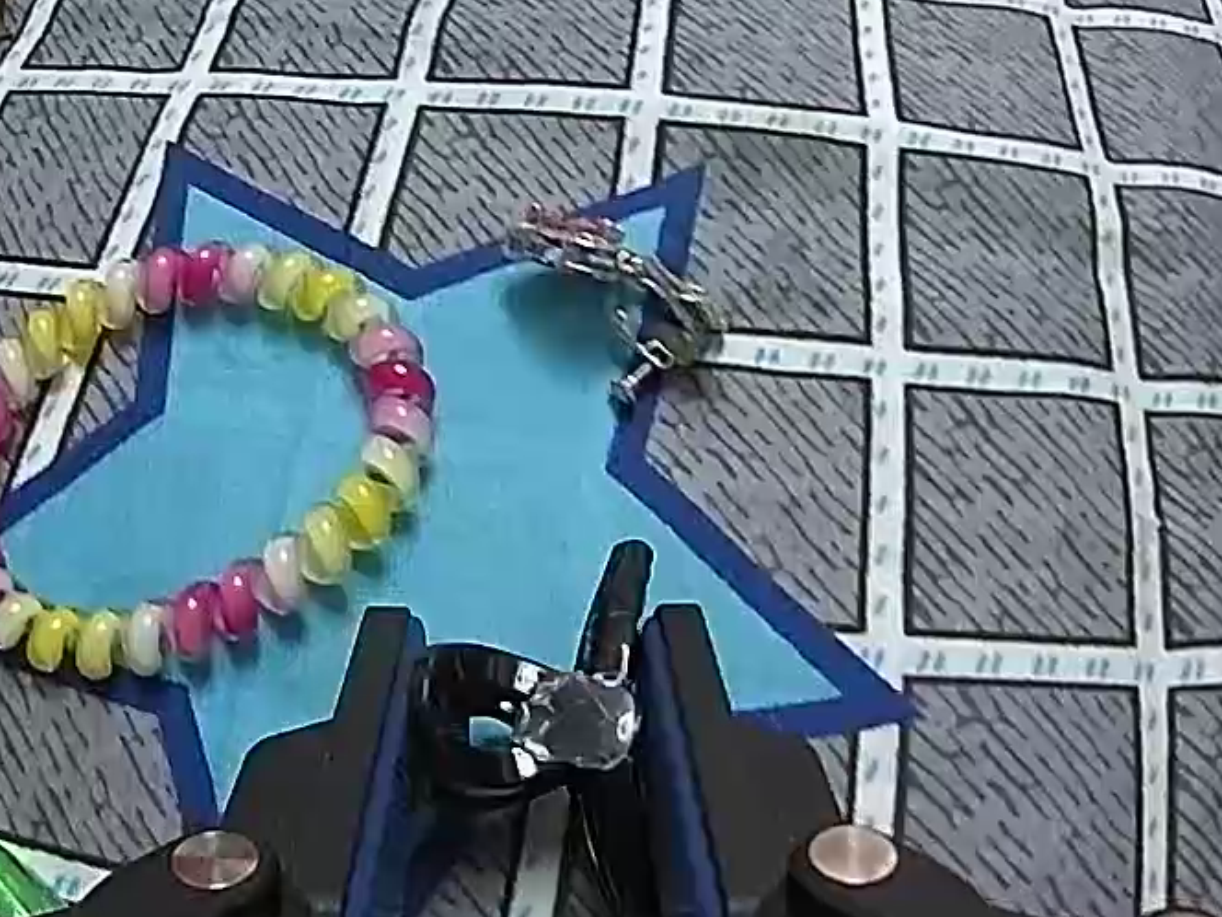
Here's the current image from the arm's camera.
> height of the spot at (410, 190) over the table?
0.0 centimetres.
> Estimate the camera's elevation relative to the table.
13.7 centimetres.
